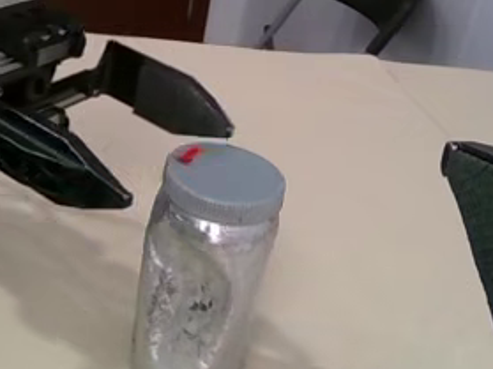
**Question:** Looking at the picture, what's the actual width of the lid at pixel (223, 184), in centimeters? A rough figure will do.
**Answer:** 5 centimeters, roughly.

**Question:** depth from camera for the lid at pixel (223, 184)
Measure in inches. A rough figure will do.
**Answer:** 11 inches from the camera.

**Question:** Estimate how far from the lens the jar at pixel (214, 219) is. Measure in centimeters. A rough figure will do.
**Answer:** It's roughly 28 centimeters from the lens.

